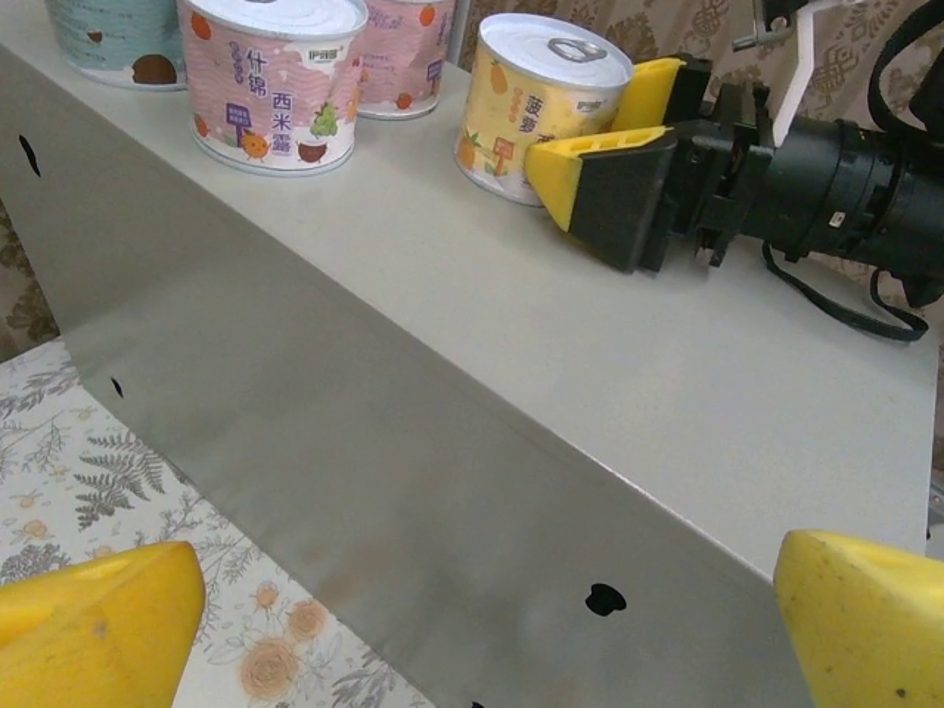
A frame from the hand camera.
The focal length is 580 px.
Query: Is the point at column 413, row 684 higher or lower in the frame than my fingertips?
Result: lower
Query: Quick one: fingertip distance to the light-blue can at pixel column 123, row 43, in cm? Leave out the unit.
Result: 29.0
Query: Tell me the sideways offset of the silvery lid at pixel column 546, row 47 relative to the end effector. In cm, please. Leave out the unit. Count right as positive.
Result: 2.9
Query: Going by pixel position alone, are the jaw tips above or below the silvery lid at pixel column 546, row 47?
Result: below
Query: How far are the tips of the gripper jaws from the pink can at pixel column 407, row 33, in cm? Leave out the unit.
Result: 27.0
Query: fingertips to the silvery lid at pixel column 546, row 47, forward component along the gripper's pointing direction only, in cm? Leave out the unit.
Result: 22.9
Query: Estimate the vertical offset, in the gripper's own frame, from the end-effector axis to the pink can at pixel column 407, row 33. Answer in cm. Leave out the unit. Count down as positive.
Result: -9.2
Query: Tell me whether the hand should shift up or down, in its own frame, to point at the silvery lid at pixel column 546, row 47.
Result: up
